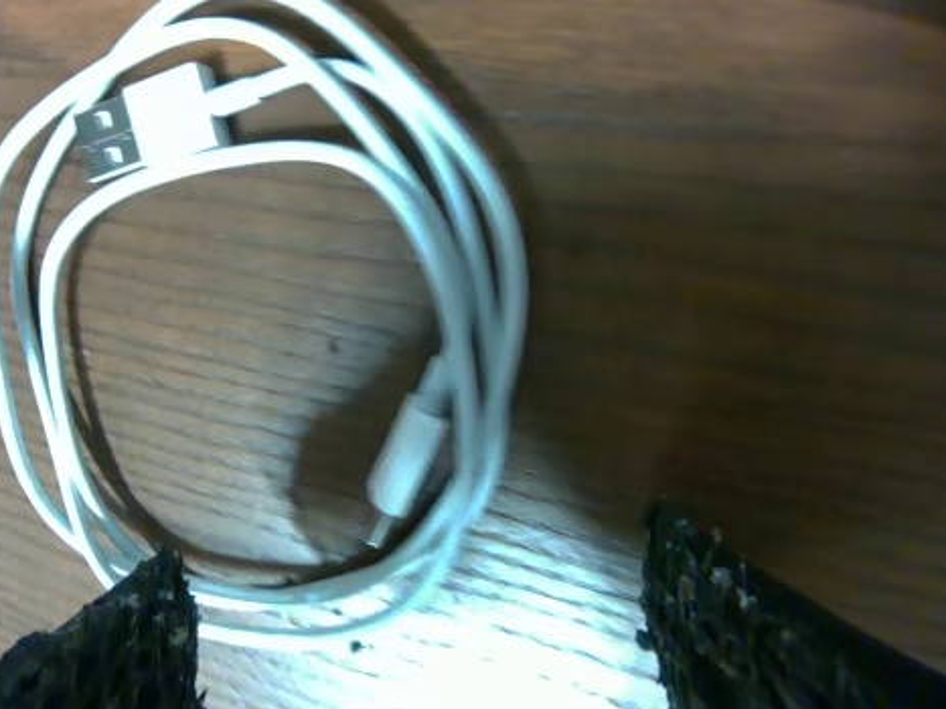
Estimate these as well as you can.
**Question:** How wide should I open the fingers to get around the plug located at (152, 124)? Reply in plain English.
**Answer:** I'd say 0.013 m.

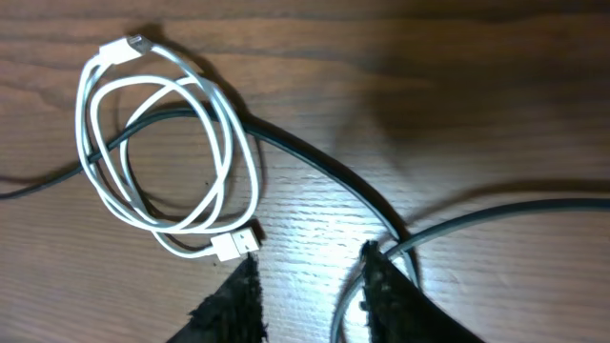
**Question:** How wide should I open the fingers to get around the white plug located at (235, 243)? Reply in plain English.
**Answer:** I'd say 0.013 m.

